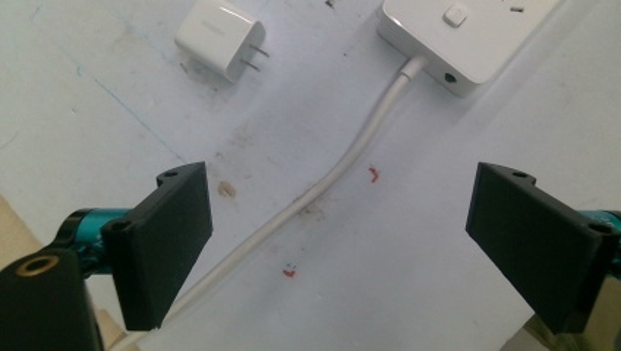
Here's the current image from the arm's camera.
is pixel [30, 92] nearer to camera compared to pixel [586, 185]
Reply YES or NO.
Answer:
NO.
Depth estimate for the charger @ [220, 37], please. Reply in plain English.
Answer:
The charger @ [220, 37] has a depth from the camera of 8.8in.
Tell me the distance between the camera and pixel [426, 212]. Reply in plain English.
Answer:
From the lens, pixel [426, 212] is about 8.9in away.
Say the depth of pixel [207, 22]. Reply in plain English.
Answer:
The camera is separated from pixel [207, 22] by 8.9in.
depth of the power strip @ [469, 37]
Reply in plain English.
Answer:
Measured from the camera, the power strip @ [469, 37] is 7.9in away.
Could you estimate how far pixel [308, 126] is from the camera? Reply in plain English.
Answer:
The depth at pixel [308, 126] is 9.4in.
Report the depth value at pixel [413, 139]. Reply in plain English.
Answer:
Pixel [413, 139] is at a depth of 9.1in.
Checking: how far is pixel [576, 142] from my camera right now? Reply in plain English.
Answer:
The range from the camera to pixel [576, 142] is 8.5in.
